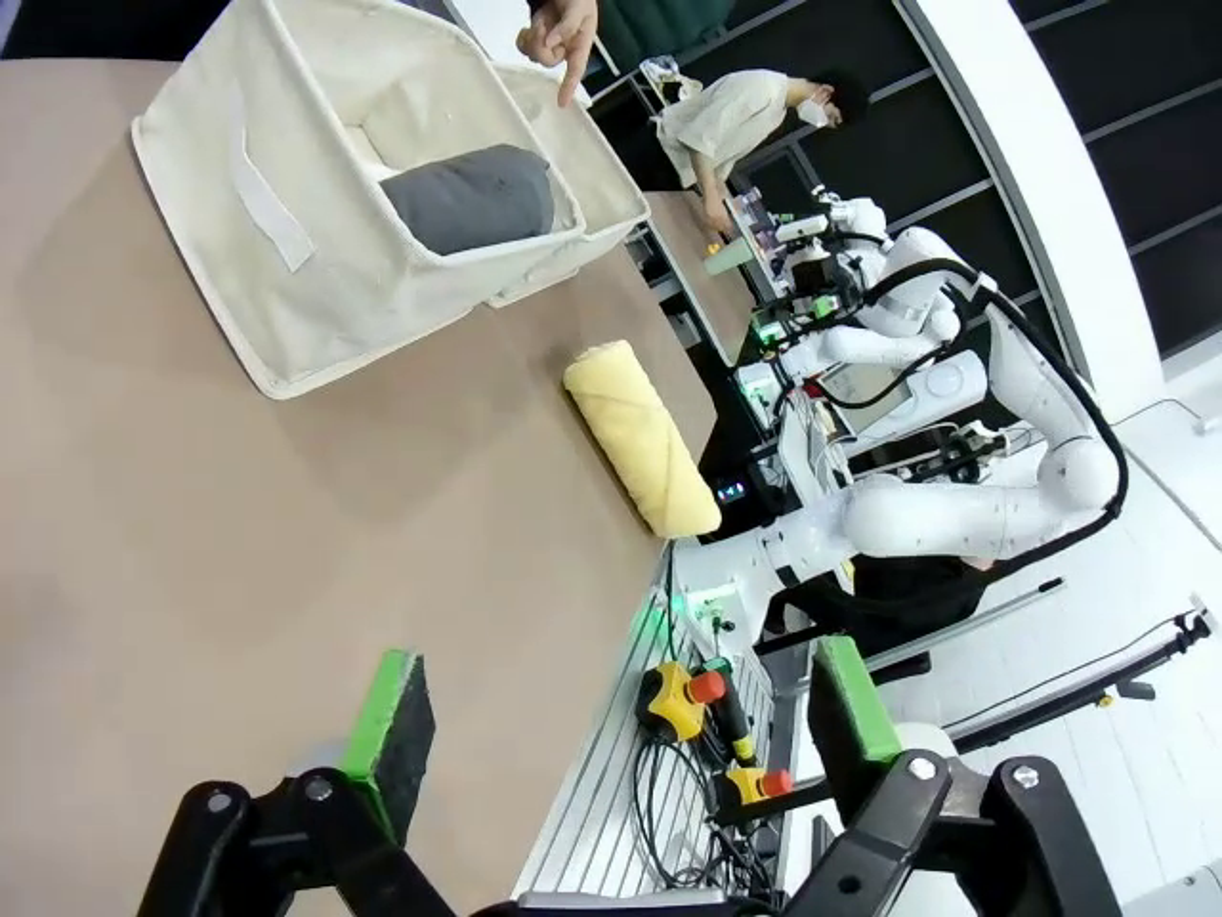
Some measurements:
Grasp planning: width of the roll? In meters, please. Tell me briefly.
Best guess: 0.081m.

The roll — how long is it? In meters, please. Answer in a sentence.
It's about 0.221m long.

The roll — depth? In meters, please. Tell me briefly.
Approximately 0.700m.

